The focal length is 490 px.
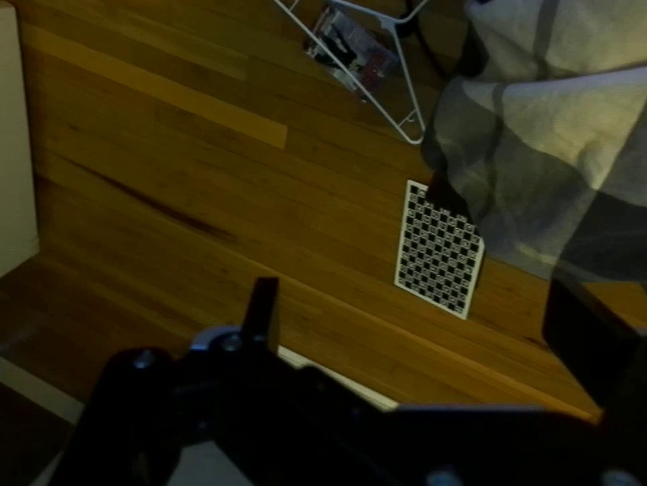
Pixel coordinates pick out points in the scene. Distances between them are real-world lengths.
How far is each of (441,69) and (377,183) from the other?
0.29 meters

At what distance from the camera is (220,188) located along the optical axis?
1.34m

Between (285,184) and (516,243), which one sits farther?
(285,184)

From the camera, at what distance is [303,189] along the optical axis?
123.0 centimetres

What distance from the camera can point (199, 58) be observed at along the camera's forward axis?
45.01 inches

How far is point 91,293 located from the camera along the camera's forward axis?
190.7 centimetres

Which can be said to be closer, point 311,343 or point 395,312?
point 395,312

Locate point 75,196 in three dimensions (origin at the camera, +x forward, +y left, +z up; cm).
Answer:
(161.5, 81.7, 15.4)

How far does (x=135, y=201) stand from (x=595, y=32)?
4.793ft

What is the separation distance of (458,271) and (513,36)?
914 mm

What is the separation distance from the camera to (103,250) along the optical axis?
1716mm

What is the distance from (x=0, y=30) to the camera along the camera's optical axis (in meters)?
1.25

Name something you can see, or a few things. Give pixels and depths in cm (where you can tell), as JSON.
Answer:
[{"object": "checkered board", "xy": [436, 250], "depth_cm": 115.2}, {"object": "white rack", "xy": [414, 131]}]

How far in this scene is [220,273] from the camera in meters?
1.53

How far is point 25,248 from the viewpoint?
71.12 inches

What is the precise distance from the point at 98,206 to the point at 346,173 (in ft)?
2.96

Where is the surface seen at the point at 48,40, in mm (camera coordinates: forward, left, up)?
(1298, 727, 535)

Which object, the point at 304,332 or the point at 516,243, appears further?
the point at 304,332
